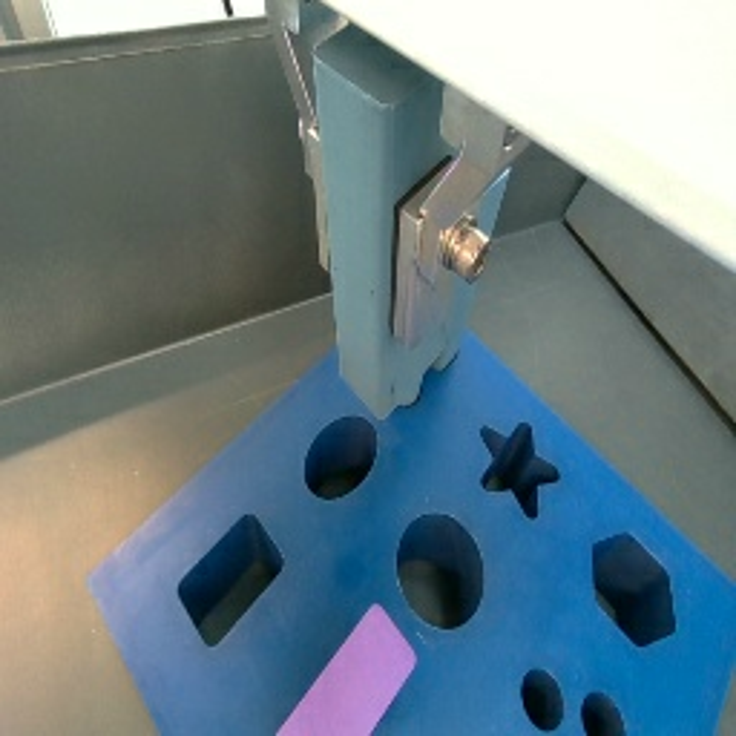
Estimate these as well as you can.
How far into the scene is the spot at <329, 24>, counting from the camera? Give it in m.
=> 0.115 m
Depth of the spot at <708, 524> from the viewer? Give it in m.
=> 0.300 m
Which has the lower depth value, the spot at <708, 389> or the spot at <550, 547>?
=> The spot at <550, 547>
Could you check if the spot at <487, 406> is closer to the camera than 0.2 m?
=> No
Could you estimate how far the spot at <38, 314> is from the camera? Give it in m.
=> 0.282 m
